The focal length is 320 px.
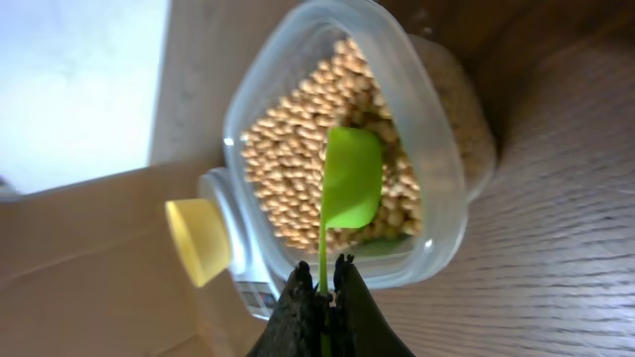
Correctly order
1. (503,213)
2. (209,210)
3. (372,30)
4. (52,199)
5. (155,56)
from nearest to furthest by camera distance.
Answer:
(372,30) < (503,213) < (209,210) < (155,56) < (52,199)

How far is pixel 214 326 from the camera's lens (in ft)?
2.939

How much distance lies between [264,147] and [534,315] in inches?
6.76

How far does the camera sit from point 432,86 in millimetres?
99

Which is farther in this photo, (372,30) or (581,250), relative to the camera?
(581,250)

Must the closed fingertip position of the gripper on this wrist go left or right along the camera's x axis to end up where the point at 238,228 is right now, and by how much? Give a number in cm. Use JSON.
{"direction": "left", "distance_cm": 8.9}

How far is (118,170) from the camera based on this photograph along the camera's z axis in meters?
1.091

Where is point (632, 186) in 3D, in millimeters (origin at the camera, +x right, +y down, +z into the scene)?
(114, 4, 115)

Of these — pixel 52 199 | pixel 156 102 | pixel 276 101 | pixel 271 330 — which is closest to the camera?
pixel 271 330

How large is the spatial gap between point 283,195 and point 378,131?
0.286ft

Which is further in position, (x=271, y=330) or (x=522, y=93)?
(x=522, y=93)

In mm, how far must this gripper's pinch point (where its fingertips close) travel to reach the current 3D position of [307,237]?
102

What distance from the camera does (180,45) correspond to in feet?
1.583

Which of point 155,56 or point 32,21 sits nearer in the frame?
point 32,21

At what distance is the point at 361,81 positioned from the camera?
13.8 cm

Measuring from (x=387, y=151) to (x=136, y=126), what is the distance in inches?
33.66

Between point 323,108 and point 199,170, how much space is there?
0.470m

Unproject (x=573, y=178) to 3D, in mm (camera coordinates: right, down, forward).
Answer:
(104, 1, 128)

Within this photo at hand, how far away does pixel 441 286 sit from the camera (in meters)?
0.199

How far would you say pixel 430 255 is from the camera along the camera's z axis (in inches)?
4.04

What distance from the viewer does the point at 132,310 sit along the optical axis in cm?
101.6

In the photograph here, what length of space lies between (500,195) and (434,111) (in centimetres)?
8.3

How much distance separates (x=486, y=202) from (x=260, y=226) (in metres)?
0.140

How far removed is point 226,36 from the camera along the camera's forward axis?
0.347 meters

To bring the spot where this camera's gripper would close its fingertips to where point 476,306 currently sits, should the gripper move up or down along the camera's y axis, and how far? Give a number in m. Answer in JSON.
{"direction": "down", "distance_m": 0.039}

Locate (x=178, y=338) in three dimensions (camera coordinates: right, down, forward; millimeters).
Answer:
(-451, 535, 1056)

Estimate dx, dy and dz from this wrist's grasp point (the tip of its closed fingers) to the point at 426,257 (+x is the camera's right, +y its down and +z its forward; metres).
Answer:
(0.036, -0.009, 0.009)
